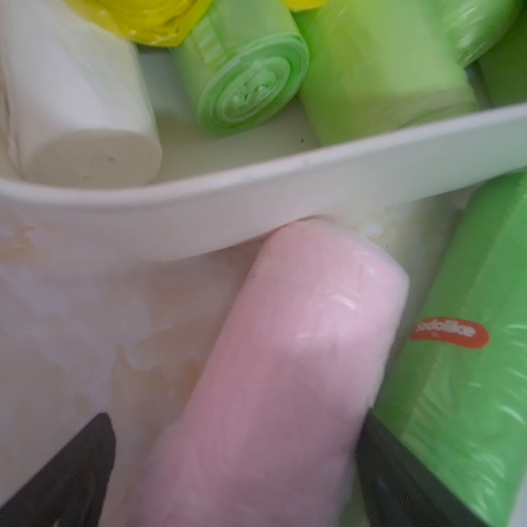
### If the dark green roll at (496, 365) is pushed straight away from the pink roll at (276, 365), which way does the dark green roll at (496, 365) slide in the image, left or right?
right

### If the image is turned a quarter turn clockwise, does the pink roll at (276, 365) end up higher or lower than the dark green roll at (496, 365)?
higher

